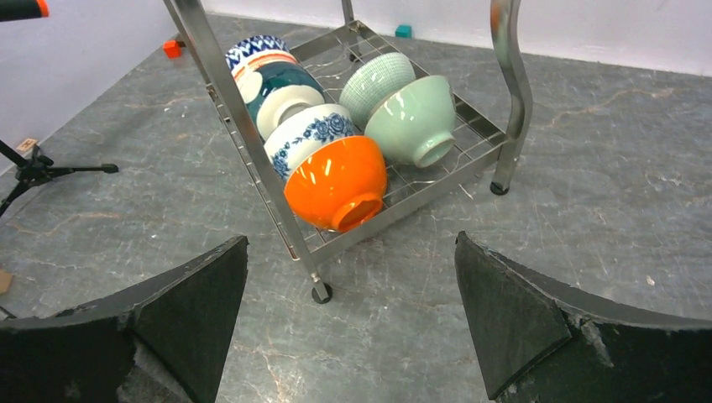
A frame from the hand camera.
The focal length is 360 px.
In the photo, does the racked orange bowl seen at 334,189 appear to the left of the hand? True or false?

True

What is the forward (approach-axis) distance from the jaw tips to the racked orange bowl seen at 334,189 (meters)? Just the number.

0.145

